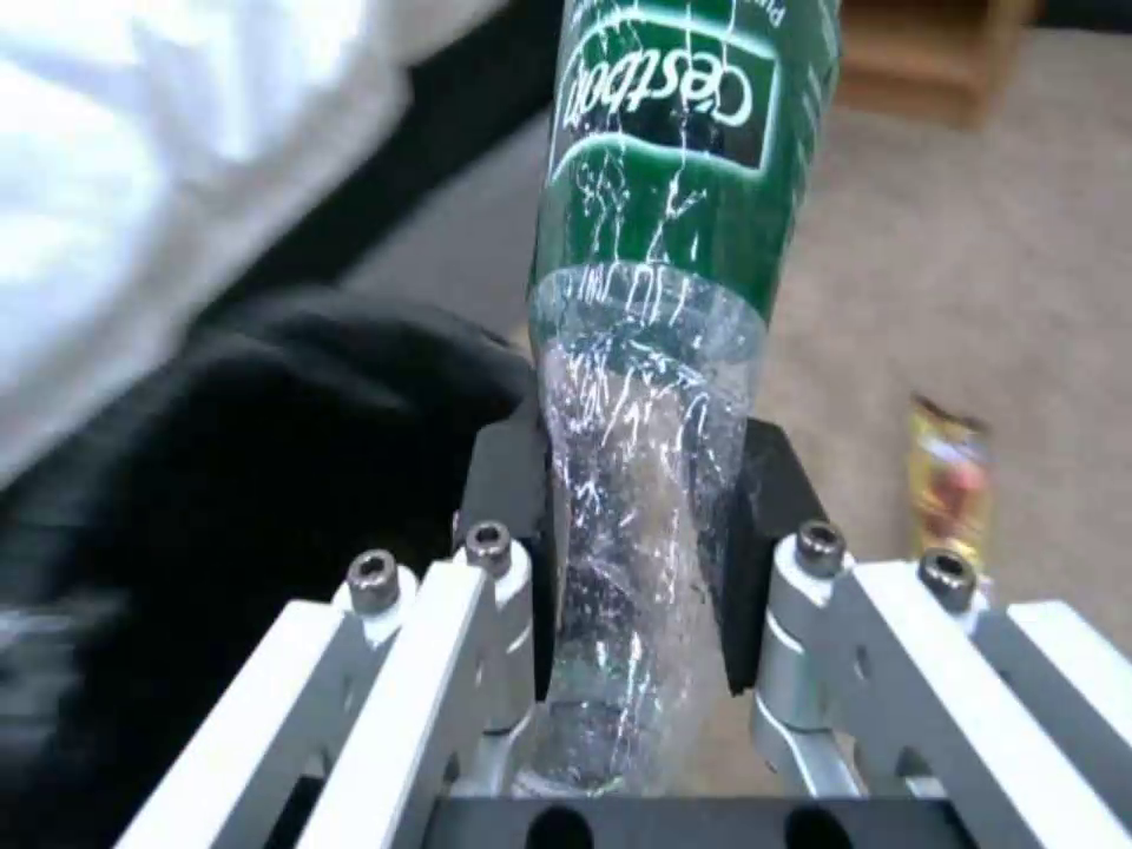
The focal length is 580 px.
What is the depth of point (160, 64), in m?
0.424
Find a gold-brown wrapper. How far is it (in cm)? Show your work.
Location: (949, 464)
Edge pixels: (910, 485), (989, 485)
Size in pixels = 989 - 910 = 79 px
Actual size ≈ 8.0 cm
Depth = focal length × actual size / size in pixels = 580 × 8.0 / 79 = 58.7 cm
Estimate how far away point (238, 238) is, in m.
0.515
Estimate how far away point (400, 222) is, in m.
0.688
